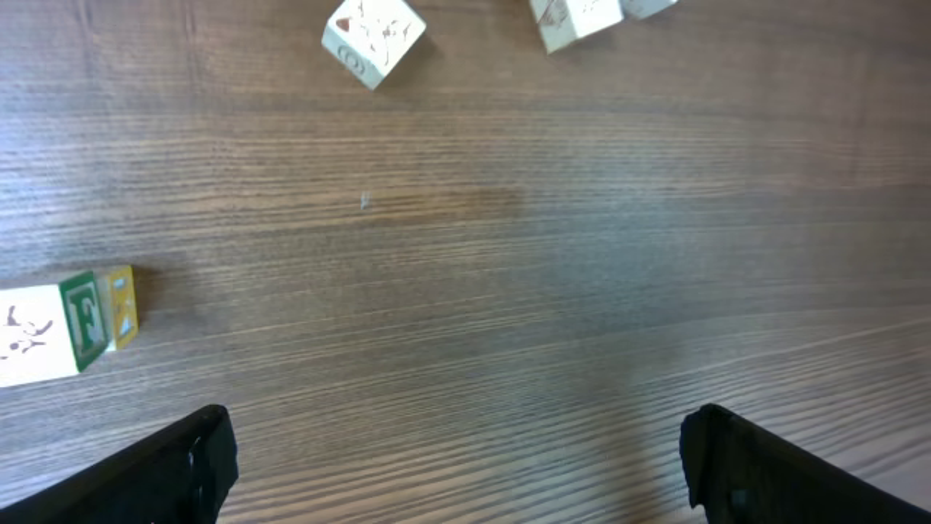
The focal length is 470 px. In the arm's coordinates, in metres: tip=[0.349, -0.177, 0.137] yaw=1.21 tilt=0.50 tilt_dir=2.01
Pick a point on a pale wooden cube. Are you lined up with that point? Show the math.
Pale wooden cube: pixel (373, 31)
Spot straight below the gripper: (357, 300)
Offset right in the image ≈ 0.004 m
Offset up in the image ≈ 0.118 m
Image right, in the arm's axes = (cos(yaw), sin(yaw)) = (cos(1.21), sin(1.21)) = (0.353, 0.936)
Image up, in the arm's axes = (-sin(yaw), cos(yaw)) = (-0.936, 0.353)
Move = offset right · image right + offset up · image up = 0.004 · (0.353, 0.936) + 0.118 · (-0.936, 0.353) = (-0.109, 0.045) m
New position = tip + move = (0.349, -0.177) + (-0.109, 0.045) = (0.240, -0.132) m
Distance to move = √((-0.109)² + 0.045²) = 0.118 m
Lined up (within 0.02 m)? 0.118 ≥ 0.02, so no
